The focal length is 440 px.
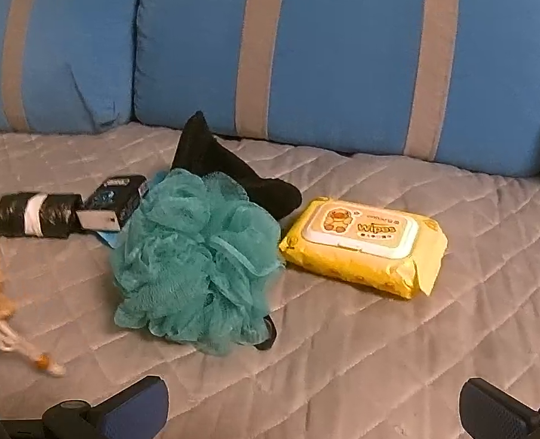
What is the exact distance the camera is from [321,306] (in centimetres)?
36.0

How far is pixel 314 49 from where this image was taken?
20.42 inches

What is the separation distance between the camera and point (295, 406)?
0.28 meters

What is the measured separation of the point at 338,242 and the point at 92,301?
0.22 m

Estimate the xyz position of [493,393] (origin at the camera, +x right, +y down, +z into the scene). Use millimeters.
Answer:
(60, 46, 104)

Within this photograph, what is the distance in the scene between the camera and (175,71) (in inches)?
22.51

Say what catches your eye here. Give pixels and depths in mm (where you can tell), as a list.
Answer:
- black sock [227, 168]
- white band [36, 215]
- yellow wipes pack [364, 246]: 364 mm
- small dark box [110, 207]: 420 mm
- teal bath pouf [194, 258]: 295 mm

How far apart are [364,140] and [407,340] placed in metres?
0.30

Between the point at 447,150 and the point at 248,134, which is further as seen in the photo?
the point at 248,134

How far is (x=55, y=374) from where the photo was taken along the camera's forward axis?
0.982 feet

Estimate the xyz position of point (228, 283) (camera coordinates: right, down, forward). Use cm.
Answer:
(-2.8, 4.2, 29.3)

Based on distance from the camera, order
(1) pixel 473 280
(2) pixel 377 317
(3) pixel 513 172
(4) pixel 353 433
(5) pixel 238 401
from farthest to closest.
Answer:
1. (3) pixel 513 172
2. (1) pixel 473 280
3. (2) pixel 377 317
4. (5) pixel 238 401
5. (4) pixel 353 433

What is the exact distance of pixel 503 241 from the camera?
1.408ft

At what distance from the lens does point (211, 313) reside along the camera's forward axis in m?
0.30

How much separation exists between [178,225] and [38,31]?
0.48 meters

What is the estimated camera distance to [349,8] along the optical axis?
0.49 m

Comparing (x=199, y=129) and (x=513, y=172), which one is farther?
(x=513, y=172)

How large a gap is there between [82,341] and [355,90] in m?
0.41
